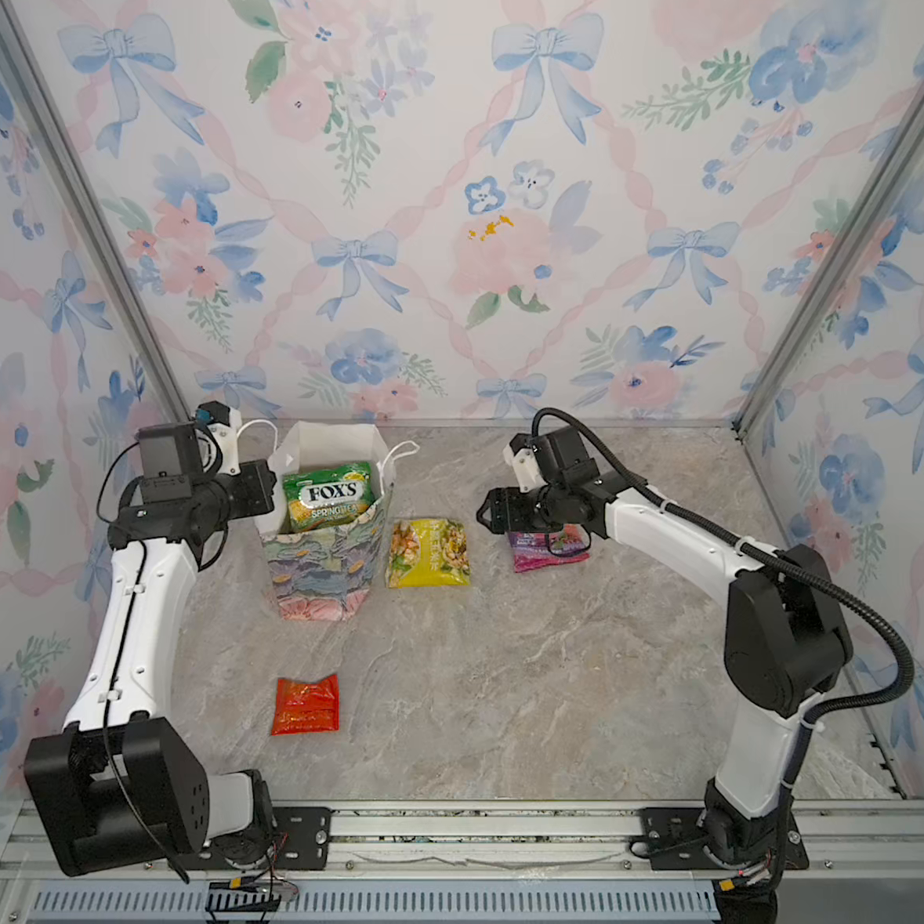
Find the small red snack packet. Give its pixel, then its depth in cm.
(299, 707), 84.7 cm
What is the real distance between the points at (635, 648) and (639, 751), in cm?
15.4
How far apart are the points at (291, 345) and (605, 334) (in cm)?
60.0
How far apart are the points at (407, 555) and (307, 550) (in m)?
0.246
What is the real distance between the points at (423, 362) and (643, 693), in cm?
70.7
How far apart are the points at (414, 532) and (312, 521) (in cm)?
22.2
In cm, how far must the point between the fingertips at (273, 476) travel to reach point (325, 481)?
8.2
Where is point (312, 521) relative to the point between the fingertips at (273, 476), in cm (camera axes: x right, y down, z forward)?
4.9, 6.5, 2.7
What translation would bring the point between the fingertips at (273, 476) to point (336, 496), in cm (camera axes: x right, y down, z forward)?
8.1, 3.0, 4.8
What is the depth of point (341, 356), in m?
1.149
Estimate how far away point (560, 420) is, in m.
0.732
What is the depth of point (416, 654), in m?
0.914
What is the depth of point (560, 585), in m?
0.996
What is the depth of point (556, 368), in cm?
116.6
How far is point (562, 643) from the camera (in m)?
0.930
